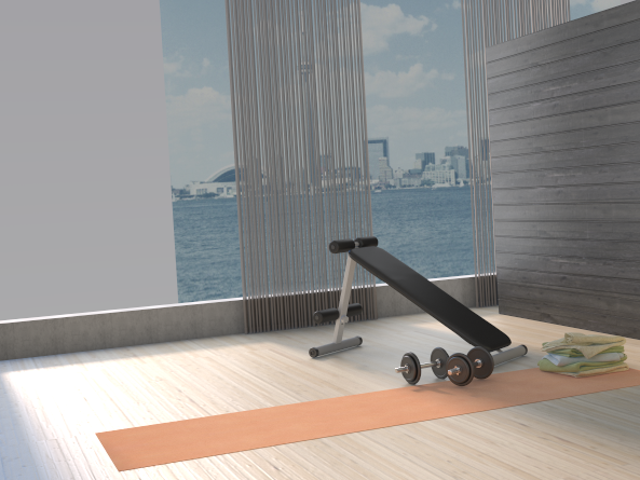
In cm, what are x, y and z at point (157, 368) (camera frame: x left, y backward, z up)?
(102, -616, -81)

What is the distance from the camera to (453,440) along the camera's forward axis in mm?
3923

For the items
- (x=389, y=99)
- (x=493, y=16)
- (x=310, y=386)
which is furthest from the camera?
(x=389, y=99)

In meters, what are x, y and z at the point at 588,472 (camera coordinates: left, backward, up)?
(-0.96, -3.35, -0.83)

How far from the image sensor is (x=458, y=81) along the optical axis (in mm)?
36304

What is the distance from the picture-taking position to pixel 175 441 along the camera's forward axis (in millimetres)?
4240

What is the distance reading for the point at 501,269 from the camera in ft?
24.8

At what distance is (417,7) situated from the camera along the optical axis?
119ft

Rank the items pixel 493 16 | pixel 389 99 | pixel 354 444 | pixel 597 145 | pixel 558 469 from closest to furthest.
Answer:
1. pixel 558 469
2. pixel 354 444
3. pixel 597 145
4. pixel 493 16
5. pixel 389 99

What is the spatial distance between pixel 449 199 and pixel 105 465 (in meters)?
33.3

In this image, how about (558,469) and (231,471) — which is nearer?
(558,469)

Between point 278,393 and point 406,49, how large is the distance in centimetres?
3266

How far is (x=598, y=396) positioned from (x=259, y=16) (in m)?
4.23

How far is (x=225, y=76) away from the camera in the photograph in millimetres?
37874

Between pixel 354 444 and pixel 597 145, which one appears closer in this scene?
pixel 354 444

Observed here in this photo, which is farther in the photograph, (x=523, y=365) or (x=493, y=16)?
(x=493, y=16)

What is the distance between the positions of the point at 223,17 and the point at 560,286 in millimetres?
32689

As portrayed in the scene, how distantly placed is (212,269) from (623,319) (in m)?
32.9

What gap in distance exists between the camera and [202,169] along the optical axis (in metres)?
38.2

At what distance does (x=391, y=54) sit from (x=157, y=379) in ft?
105

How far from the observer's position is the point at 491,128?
7.56 m

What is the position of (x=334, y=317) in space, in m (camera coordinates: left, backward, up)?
(-0.09, -6.21, -0.50)

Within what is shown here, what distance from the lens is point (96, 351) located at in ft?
23.2
